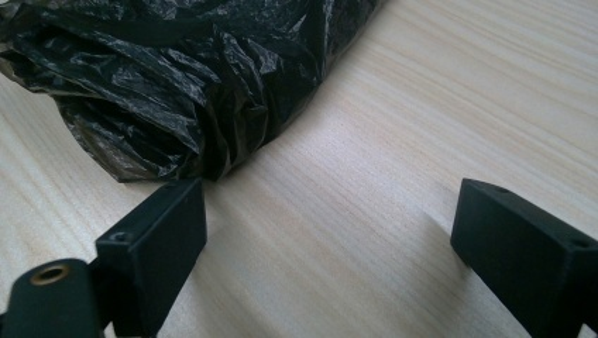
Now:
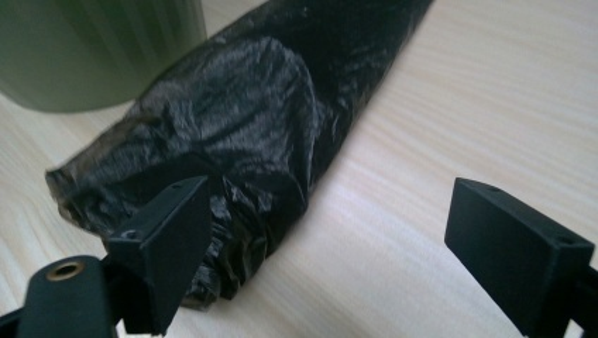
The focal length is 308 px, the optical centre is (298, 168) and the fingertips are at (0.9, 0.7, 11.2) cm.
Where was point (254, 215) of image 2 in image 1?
[253, 76]
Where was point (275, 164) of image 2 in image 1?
[282, 33]
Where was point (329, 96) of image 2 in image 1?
out of view
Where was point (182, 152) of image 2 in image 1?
[166, 19]
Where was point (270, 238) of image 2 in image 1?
[272, 111]
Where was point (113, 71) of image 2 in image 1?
out of view
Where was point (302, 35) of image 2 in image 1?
out of view
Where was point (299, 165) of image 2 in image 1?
[314, 33]
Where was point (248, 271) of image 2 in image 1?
[242, 146]
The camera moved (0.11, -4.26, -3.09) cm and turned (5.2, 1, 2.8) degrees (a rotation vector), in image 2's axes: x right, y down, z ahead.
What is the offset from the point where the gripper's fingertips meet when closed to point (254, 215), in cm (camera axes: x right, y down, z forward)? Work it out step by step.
Same point in image 1: (253, 76)
Lens distortion: small
Corrected for the turn = (253, 76) rotated by (-5.2, -1, -2.8) degrees = (245, 108)
Shift in y = 108 - 215 = -107 px
Pixels from centre = 108 - 168 = -60 px
Depth = (focal length * move down - pixels from centre * move ahead) / shift = (308 * (-4.26) - (-60) * (-3.09)) / (-107) = (-1312.08 - 185.4) / (-107) = -1497.48 / (-107) = 14.0 cm
Right of the camera = (x - centre x) * depth / focal length = (254 - 298) * 14.0 / 308 = -2.0 cm
Down from the camera = (y - centre y) * depth / focal length = (215 - 168) * 14.0 / 308 = 2.1 cm
From the fingertips = (right, down, depth) - fingertips = (-2.0, 2.1, 14.0) - (0.9, 0.7, 11.2) = (-2.9, 1.4, 2.8) cm
Is that point where the fingertips would close? no
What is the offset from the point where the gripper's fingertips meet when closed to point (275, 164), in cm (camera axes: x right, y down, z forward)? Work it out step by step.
Same point in image 1: (282, 33)
Lens distortion: small
Corrected for the turn = (282, 33) rotated by (-5.2, -1, -2.8) degrees = (272, 66)
Shift in y = 66 - 164 = -98 px
Pixels from centre = 66 - 168 = -102 px
Depth = (focal length * move down - pixels from centre * move ahead) / shift = (308 * (-4.26) - (-102) * (-3.09)) / (-98) = (-1312.08 - 315.18) / (-98) = -1627.26 / (-98) = 16.6 cm
Right of the camera = (x - centre x) * depth / focal length = (275 - 298) * 16.6 / 308 = -1.2 cm
Down from the camera = (y - centre y) * depth / focal length = (164 - 168) * 16.6 / 308 = -0.2 cm
From the fingertips = (right, down, depth) - fingertips = (-1.2, -0.2, 16.6) - (0.9, 0.7, 11.2) = (-2.1, -0.9, 5.4) cm
Is that point where the fingertips would close? no
